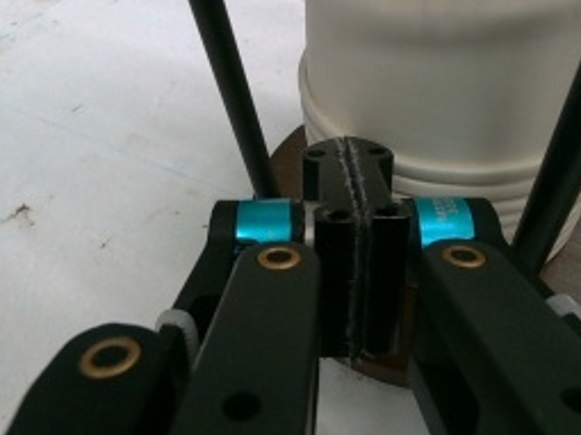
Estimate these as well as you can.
depth reading for the surface at [292, 1] ... 25 cm
depth at the surface at [436, 240] ... 7 cm
lens-to-surface at [133, 208] distance ... 18 cm
3D dist the surface at [399, 376] to the surface at [167, 7] ... 23 cm
nearer of the surface at [399, 376] and the surface at [167, 7] ... the surface at [399, 376]
